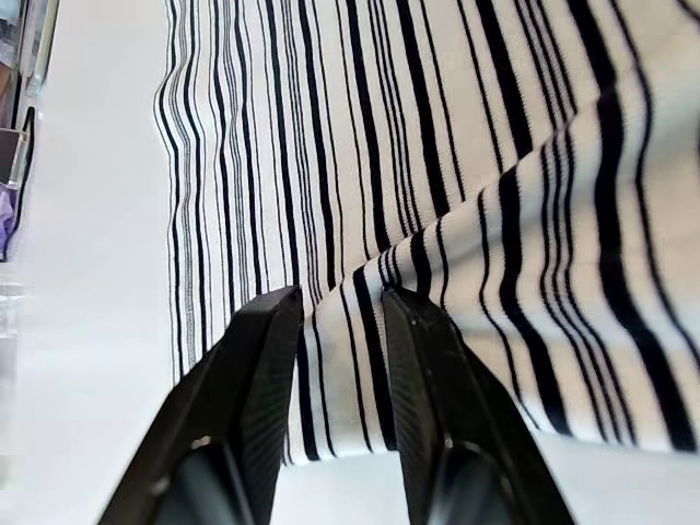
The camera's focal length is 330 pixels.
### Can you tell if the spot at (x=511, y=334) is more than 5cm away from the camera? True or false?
true

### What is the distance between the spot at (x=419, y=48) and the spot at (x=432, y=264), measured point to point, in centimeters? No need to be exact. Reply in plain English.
7cm

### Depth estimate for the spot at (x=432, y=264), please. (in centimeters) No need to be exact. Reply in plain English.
I'd estimate 9cm.

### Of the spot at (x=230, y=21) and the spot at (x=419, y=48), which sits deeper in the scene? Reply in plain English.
The more distant is the spot at (x=230, y=21).

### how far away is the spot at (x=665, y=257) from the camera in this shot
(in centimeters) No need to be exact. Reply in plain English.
The camera is 6cm from the spot at (x=665, y=257).

